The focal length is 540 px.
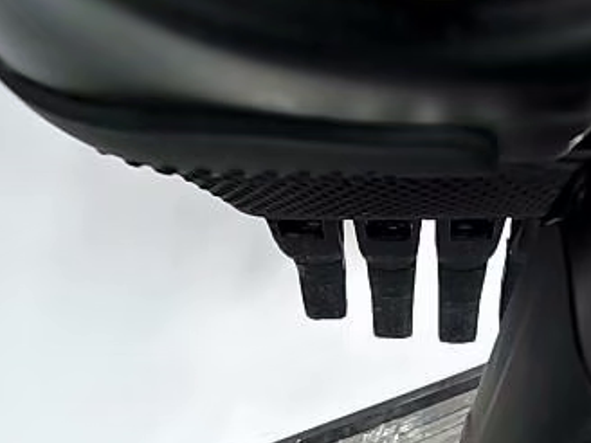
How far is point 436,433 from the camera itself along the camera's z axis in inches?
22.04

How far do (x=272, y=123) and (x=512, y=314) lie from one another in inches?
1.53

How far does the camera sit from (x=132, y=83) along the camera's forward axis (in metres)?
0.06

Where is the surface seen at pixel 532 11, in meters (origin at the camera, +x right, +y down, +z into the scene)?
(0.020, -0.018, 0.047)

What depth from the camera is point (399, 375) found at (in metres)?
0.54

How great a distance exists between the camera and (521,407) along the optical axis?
6.4cm

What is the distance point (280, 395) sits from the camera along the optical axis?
497 mm

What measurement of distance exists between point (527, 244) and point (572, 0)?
0.113 feet

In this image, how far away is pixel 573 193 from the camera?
0.06 m

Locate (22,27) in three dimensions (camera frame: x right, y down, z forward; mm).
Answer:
(-23, -16, 59)

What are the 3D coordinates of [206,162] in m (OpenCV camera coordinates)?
(-0.009, -0.006, 0.065)

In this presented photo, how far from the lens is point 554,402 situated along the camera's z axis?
5.9 centimetres

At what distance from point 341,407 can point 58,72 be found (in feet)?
1.75

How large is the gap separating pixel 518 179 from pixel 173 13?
4.1 centimetres

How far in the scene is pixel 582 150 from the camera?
0.06m

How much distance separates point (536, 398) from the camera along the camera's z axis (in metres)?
0.06

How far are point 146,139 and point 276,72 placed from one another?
17 mm
